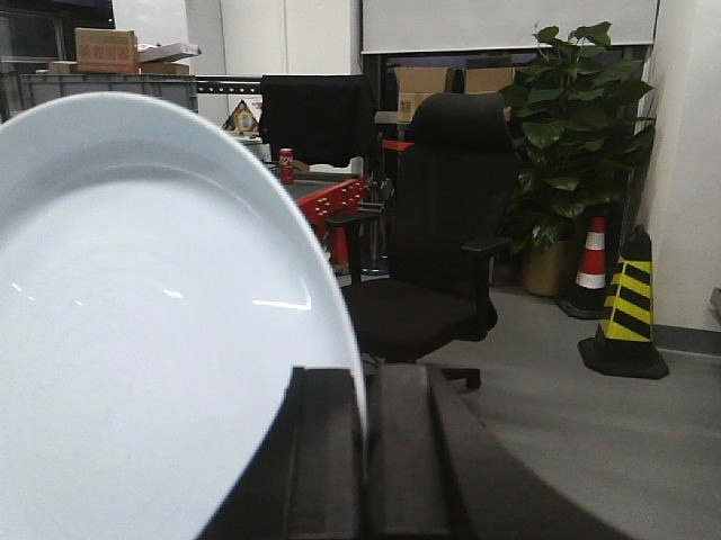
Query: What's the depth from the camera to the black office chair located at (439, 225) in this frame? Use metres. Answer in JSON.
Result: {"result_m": 1.916}
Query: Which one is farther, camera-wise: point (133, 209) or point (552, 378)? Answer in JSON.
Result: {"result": "point (552, 378)"}
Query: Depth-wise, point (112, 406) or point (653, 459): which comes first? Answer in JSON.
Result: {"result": "point (112, 406)"}
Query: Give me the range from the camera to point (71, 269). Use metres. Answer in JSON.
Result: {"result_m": 0.179}
